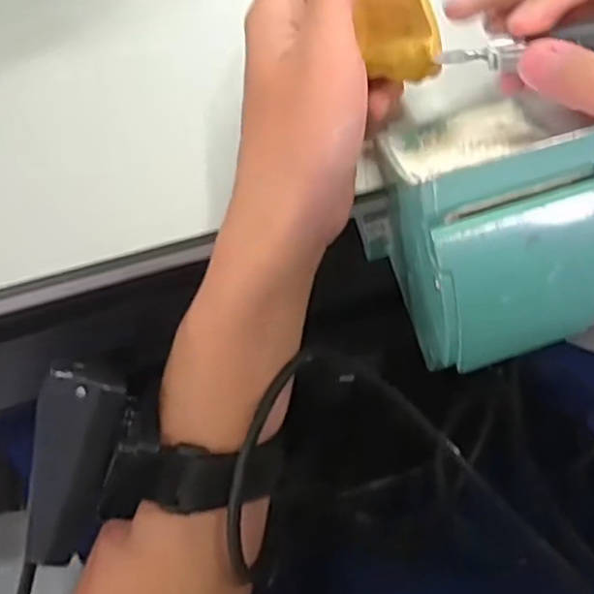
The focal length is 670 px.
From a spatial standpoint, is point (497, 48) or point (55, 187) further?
point (55, 187)

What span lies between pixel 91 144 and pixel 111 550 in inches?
8.01

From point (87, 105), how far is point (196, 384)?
18.2 centimetres

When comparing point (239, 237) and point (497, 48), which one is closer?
point (497, 48)

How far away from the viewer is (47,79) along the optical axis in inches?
14.56

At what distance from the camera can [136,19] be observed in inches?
14.75

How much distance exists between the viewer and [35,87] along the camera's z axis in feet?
1.209

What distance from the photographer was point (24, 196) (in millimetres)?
376

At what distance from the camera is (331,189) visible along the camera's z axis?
0.865 feet

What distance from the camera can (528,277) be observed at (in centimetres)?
25.2

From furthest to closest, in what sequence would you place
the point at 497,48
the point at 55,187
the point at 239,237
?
the point at 55,187, the point at 239,237, the point at 497,48

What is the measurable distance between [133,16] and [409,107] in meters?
0.166

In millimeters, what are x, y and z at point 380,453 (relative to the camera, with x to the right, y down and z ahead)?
(49, 83, 386)

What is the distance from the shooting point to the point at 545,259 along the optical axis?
0.248 metres

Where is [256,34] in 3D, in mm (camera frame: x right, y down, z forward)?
(-16, -109, 268)

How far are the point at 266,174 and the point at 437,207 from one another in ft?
0.220

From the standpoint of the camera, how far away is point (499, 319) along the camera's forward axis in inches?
10.42

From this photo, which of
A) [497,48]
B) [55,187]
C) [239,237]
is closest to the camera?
[497,48]

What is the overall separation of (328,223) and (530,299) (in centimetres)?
8.8

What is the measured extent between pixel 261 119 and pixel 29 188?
170 mm

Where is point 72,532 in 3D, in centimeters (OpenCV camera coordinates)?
(-8.1, 8.5, 28.5)

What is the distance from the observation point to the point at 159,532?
297 mm
